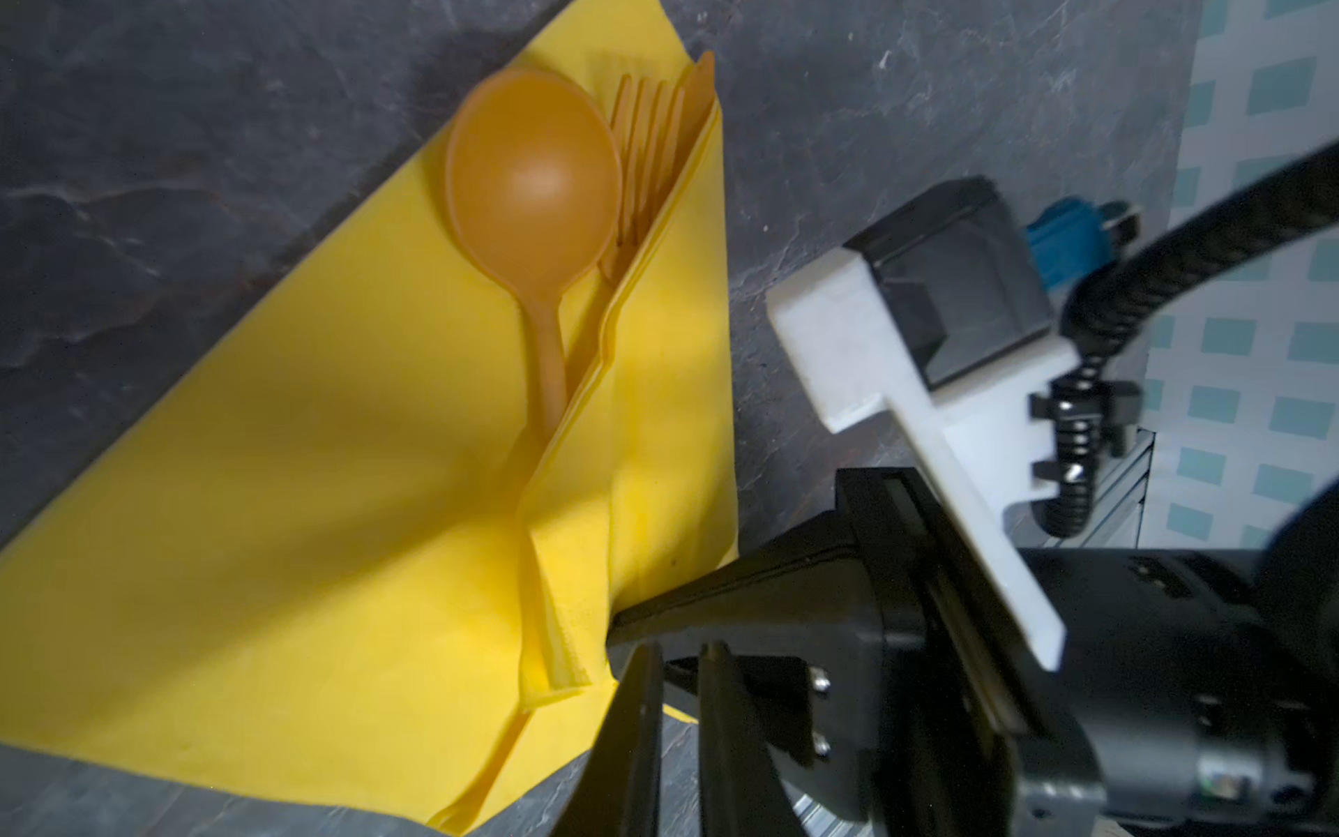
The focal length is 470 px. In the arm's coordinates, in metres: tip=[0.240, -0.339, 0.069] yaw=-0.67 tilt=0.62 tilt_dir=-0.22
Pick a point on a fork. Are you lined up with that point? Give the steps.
Fork: pixel (646, 123)
Going straight down, the gripper lands at: (583, 567)
Error right in the image ~ 0.024 m
Error up in the image ~ 0.112 m
Image right, in the arm's axes = (cos(yaw), sin(yaw)) = (cos(-0.67), sin(-0.67)) = (0.784, -0.621)
Image up, in the arm's axes = (-sin(yaw), cos(yaw)) = (0.621, 0.784)
Move = error right * image right + error up * image up = 0.024 * (0.784, -0.621) + 0.112 * (0.621, 0.784) = (0.088, 0.073) m
New position = tip + move = (0.240, -0.339) + (0.088, 0.073) = (0.328, -0.266) m
Length of the move = sqrt(0.088**2 + 0.073**2) = 0.114 m
Lined up (within 0.02 m)? 0.114 >= 0.02, so no
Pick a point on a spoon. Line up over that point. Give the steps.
Spoon: pixel (532, 173)
Going straight down, the gripper lands at: (583, 567)
Error right in the image ~ -0.010 m
Error up in the image ~ 0.094 m
Image right, in the arm's axes = (cos(yaw), sin(yaw)) = (cos(-0.67), sin(-0.67)) = (0.784, -0.621)
Image up, in the arm's axes = (-sin(yaw), cos(yaw)) = (0.621, 0.784)
Move = error right * image right + error up * image up = -0.010 * (0.784, -0.621) + 0.094 * (0.621, 0.784) = (0.051, 0.080) m
New position = tip + move = (0.240, -0.339) + (0.051, 0.080) = (0.291, -0.259) m
Length of the move = sqrt(0.051**2 + 0.080**2) = 0.095 m
Lined up before the move (within 0.02 m)? 0.095 >= 0.02, so no
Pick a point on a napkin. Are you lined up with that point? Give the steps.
Napkin: pixel (326, 508)
Going straight down, the gripper lands at: (583, 567)
Error right in the image ~ -0.056 m
Error up in the image ~ 0.026 m
Image right, in the arm's axes = (cos(yaw), sin(yaw)) = (cos(-0.67), sin(-0.67)) = (0.784, -0.621)
Image up, in the arm's axes = (-sin(yaw), cos(yaw)) = (0.621, 0.784)
Move = error right * image right + error up * image up = -0.056 * (0.784, -0.621) + 0.026 * (0.621, 0.784) = (-0.028, 0.055) m
New position = tip + move = (0.240, -0.339) + (-0.028, 0.055) = (0.212, -0.284) m
Length of the move = sqrt((-0.028)**2 + 0.055**2) = 0.062 m
Lined up (within 0.02 m)? 0.062 >= 0.02, so no
